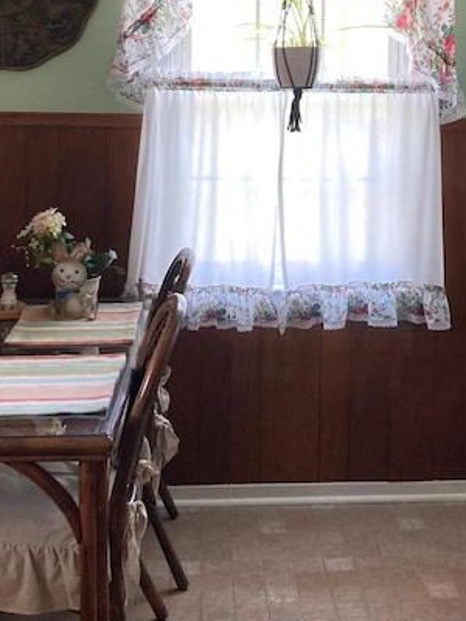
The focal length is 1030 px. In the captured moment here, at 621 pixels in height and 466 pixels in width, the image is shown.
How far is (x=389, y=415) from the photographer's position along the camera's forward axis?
3.57 m

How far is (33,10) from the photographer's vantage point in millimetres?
3232

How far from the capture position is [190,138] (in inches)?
130

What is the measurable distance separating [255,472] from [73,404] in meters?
1.38

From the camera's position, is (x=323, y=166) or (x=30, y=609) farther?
(x=323, y=166)

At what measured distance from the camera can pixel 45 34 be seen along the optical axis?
325 cm

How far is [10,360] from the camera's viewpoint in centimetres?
266

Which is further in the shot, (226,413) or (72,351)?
(226,413)

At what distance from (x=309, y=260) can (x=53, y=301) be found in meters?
0.86

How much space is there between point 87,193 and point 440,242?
1171 millimetres

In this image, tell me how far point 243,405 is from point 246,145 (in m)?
0.88

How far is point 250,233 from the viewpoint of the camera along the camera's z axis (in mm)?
3374

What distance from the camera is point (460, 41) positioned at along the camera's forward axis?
3.32 m

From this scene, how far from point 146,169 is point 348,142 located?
66 cm

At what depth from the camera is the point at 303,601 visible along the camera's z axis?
9.82 feet

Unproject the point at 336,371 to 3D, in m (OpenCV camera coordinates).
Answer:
(0.35, 0.21, 3.53)

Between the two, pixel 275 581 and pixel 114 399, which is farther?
pixel 275 581

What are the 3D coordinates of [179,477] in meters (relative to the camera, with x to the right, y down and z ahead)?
(-0.18, 0.56, 3.59)

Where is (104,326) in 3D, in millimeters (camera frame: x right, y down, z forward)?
(-361, 42, 2969)

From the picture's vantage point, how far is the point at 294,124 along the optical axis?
10.2 feet

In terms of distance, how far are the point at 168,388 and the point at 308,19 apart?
4.30ft
